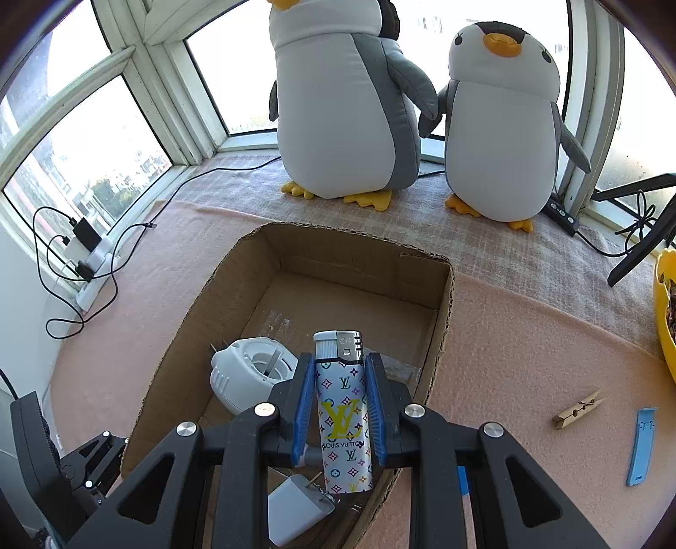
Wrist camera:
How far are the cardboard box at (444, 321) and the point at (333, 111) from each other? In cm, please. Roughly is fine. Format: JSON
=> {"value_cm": 22}
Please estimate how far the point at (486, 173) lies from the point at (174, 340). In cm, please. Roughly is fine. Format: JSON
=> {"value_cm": 30}
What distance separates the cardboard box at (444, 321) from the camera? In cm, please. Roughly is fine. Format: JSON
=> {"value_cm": 14}
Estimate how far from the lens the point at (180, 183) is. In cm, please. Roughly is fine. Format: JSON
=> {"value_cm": 47}
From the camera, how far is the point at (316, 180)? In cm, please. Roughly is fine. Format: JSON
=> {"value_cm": 28}
